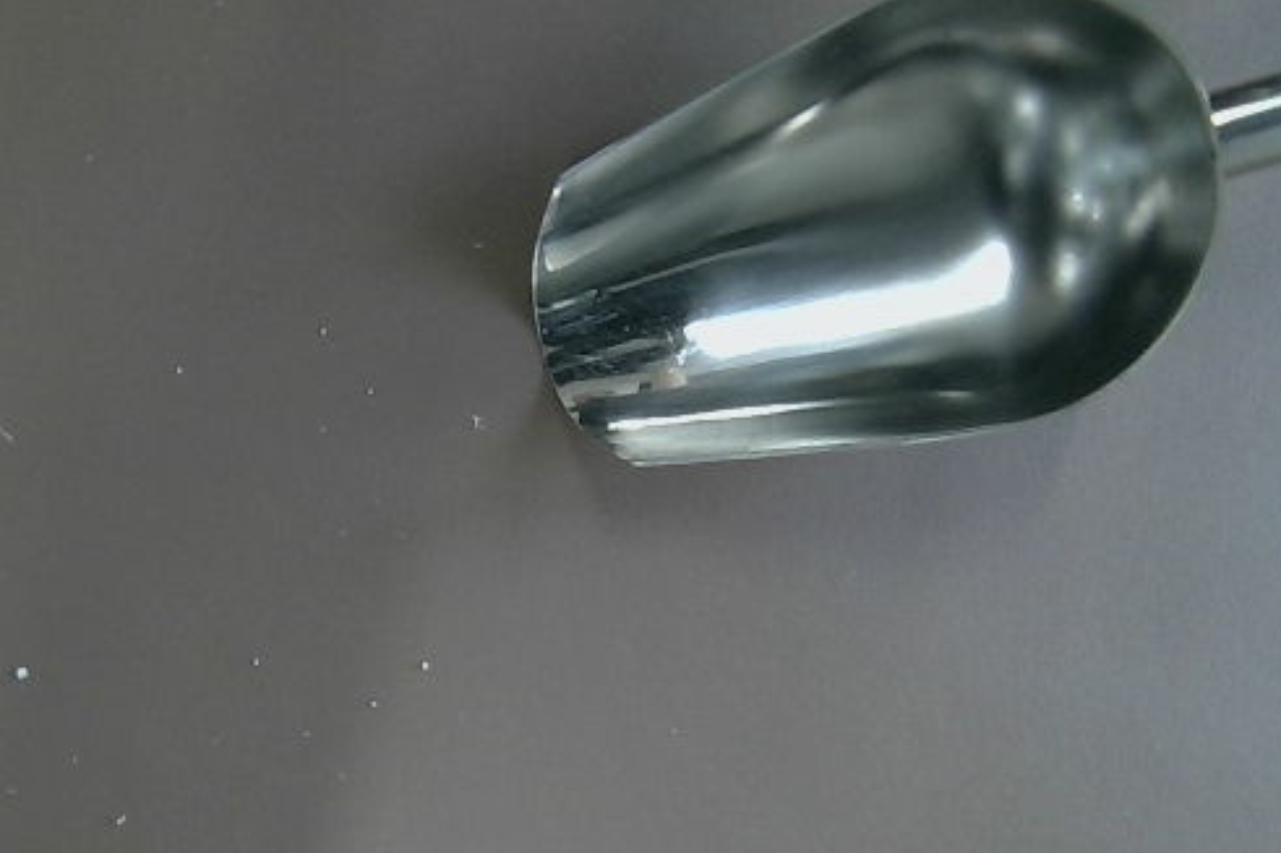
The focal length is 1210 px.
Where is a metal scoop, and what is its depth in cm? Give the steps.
Pixel: (924, 228)
Edges: (561, 399), (1203, 97)
Size in the image = sqrt((1203 - 561)^2 + (399 - 97)^2) = 709 px
Real size: about 15.3 cm
Depth = focal length * real size / size in the image = 1210 * 15.3 / 709 = 26.1 cm
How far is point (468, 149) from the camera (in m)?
0.301
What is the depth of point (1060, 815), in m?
0.310
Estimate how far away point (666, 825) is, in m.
0.311
